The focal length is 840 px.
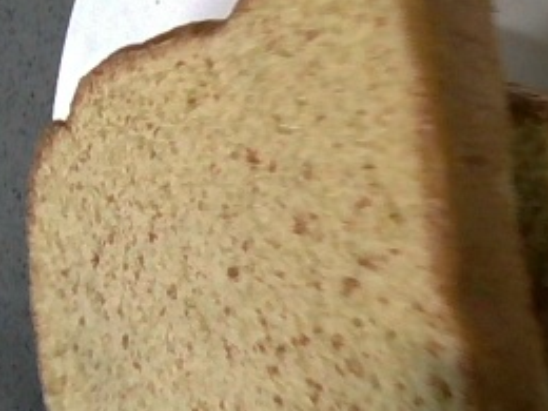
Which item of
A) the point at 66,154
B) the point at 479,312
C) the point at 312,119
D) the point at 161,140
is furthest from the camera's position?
the point at 66,154

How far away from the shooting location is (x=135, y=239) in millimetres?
187

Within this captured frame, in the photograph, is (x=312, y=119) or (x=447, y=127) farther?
(x=312, y=119)

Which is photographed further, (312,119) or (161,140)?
(161,140)

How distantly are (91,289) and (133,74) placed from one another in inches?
2.15

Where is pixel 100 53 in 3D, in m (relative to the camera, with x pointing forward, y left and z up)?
(0.263, 0.050, 0.044)

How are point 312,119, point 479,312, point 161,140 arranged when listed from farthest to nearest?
point 161,140 → point 312,119 → point 479,312

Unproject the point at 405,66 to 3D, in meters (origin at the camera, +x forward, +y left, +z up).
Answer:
(0.114, -0.018, 0.019)

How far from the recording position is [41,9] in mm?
354

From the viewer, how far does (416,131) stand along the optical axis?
112 mm

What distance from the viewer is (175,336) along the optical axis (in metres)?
0.17

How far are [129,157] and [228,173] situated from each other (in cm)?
4.1

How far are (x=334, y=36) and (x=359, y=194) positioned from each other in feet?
0.08

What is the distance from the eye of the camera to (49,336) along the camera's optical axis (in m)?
0.23

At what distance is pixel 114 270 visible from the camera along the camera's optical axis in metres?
0.20

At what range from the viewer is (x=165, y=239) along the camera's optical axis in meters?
0.18

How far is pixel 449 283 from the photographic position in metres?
0.11

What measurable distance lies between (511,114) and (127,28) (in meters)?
0.16

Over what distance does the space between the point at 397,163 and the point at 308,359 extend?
38 millimetres

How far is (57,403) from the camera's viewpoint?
0.23 m

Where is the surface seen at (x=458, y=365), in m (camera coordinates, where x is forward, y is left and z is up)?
(0.107, -0.024, -0.021)

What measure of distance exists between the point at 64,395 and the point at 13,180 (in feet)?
0.59

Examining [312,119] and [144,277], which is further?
[144,277]
